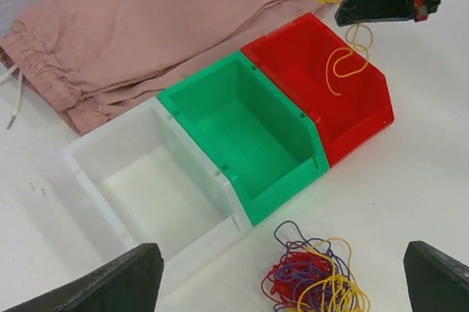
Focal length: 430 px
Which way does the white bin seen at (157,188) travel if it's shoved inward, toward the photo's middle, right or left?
Right.
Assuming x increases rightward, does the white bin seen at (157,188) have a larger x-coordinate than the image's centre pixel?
No.
